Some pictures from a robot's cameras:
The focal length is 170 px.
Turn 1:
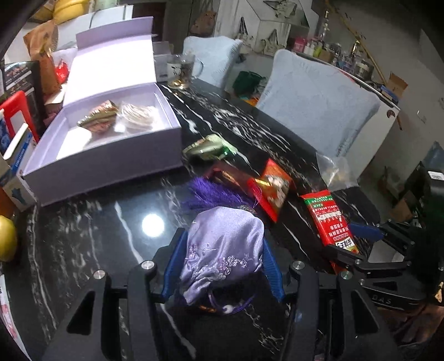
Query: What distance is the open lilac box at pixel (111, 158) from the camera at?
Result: 15.8 cm
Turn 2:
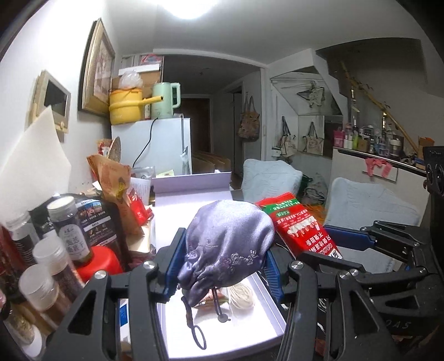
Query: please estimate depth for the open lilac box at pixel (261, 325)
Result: 25.5 cm
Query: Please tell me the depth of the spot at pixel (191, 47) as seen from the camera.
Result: 129.3 cm
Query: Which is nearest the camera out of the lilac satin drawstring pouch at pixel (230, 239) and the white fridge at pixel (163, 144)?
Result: the lilac satin drawstring pouch
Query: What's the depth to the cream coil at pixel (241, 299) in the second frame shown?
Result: 29.6 cm
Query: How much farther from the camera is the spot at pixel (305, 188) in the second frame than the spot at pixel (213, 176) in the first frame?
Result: 181.3 cm
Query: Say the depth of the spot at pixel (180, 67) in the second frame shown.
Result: 183.1 cm
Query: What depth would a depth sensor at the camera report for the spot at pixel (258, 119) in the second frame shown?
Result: 209.1 cm
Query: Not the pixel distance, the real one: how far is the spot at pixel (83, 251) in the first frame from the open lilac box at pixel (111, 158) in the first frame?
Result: 10.4 cm
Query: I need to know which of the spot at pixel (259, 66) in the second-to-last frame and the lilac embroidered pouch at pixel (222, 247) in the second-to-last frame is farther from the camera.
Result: the spot at pixel (259, 66) in the second-to-last frame
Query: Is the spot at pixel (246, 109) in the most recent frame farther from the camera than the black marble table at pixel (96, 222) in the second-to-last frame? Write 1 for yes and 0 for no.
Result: 1
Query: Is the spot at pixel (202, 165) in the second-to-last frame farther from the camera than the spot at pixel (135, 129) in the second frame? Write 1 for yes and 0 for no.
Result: 0
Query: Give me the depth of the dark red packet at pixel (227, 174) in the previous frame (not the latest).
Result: 19.7 cm
